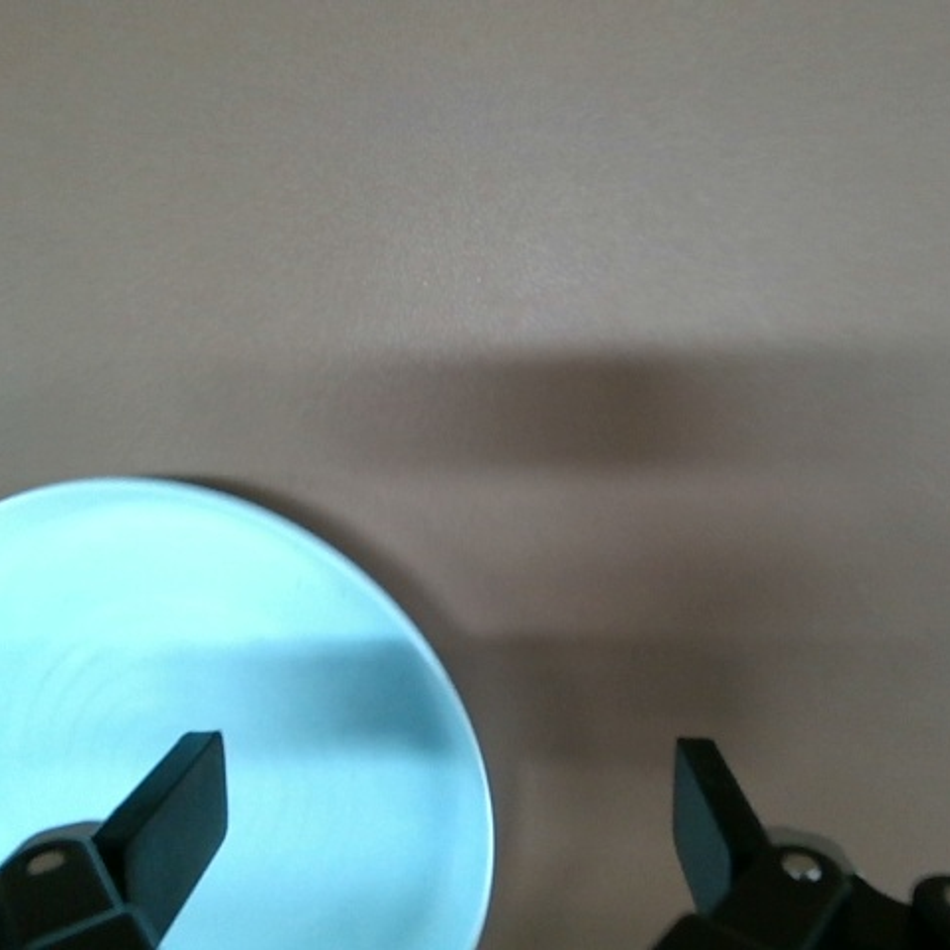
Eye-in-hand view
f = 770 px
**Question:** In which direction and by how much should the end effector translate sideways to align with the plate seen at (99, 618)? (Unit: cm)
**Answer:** Left 10.3 centimeters

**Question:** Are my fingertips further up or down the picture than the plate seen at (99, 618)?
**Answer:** Down

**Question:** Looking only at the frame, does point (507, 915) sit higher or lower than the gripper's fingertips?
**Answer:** Lower

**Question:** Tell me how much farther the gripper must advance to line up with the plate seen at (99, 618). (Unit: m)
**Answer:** 0.053 meters

